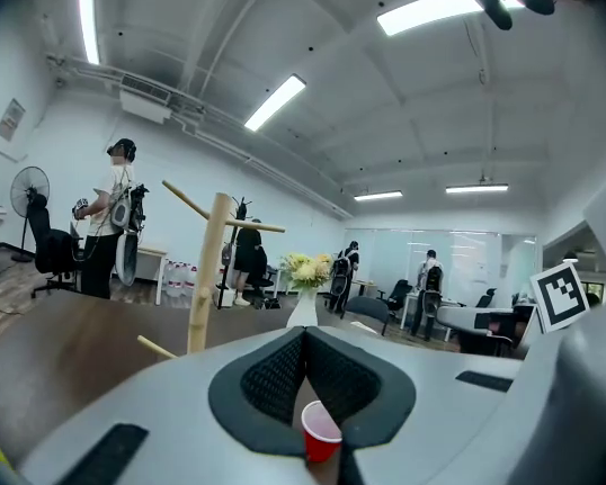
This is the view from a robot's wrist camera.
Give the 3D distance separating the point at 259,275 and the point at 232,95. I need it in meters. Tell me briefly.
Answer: ~3.44m
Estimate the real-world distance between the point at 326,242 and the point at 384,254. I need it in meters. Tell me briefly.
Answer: That's roughly 1.77m.
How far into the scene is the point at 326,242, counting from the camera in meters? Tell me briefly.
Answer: Somewhere near 5.25m.
